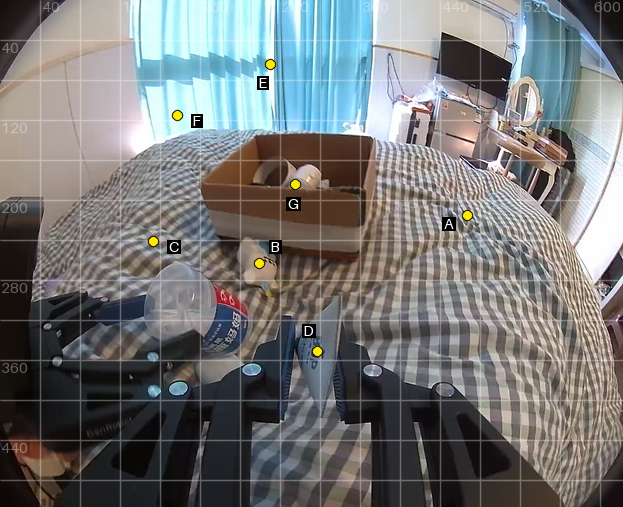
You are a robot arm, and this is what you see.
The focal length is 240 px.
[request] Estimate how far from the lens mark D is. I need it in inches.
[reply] 3.1
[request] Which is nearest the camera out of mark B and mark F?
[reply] mark B
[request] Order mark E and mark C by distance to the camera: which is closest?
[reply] mark C
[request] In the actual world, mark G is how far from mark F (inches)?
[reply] 44.4
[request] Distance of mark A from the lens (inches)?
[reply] 15.3
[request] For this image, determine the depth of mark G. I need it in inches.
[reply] 14.3
